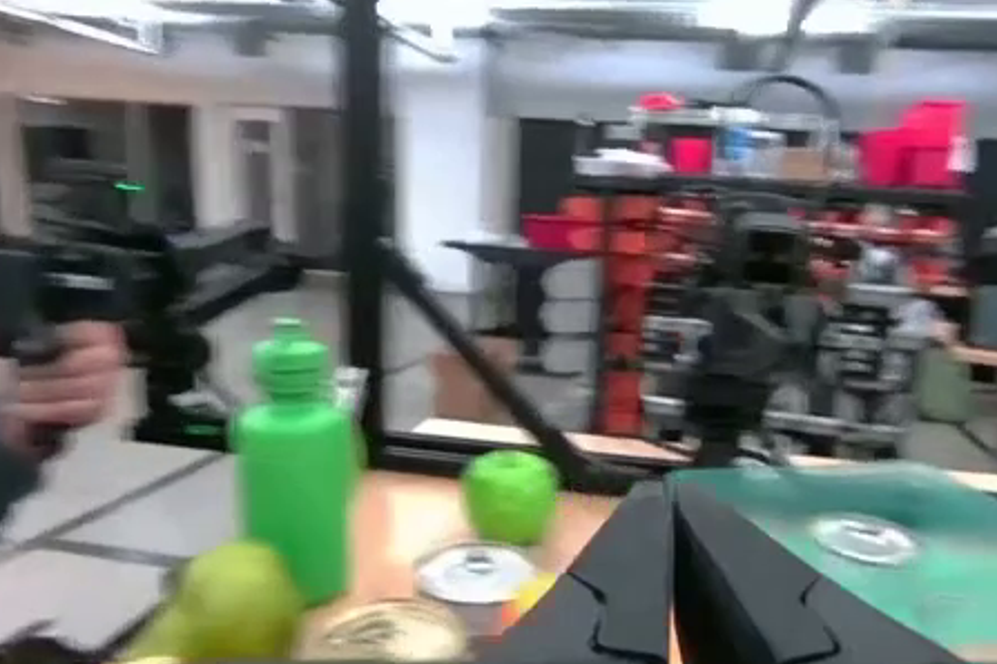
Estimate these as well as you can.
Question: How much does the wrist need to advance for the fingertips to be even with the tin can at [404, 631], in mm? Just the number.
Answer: 236

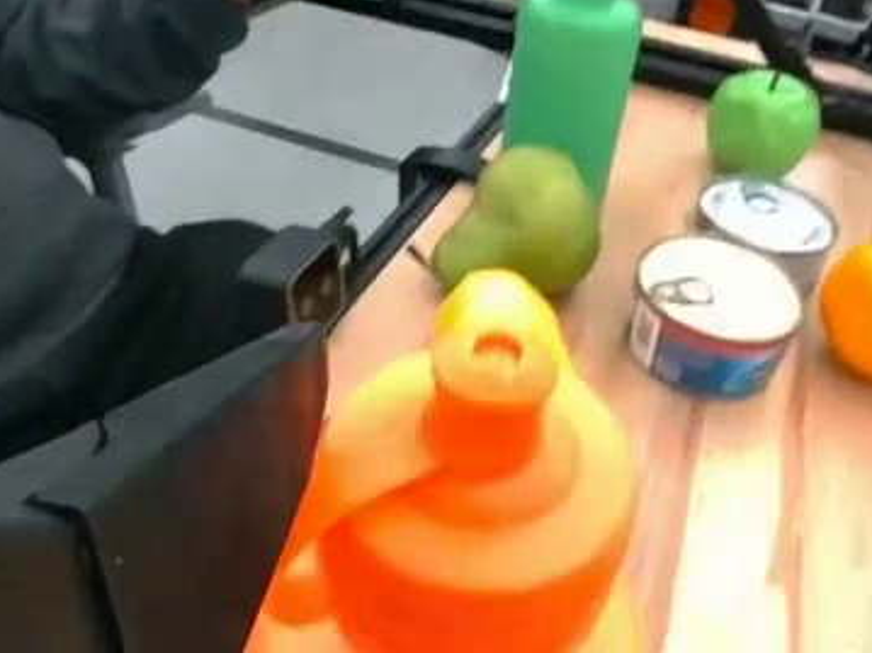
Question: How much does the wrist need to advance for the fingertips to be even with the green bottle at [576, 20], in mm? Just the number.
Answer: 347

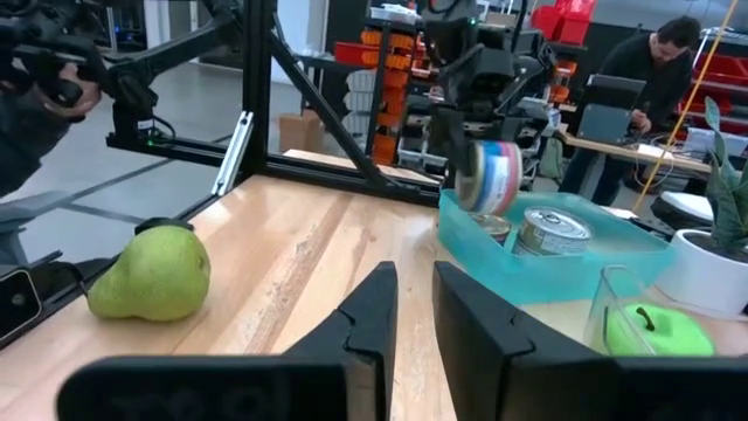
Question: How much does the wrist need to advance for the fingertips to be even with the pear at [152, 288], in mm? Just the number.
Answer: 158

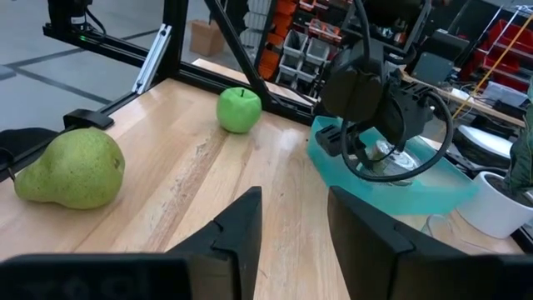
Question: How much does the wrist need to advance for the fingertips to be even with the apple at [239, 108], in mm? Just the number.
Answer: 354

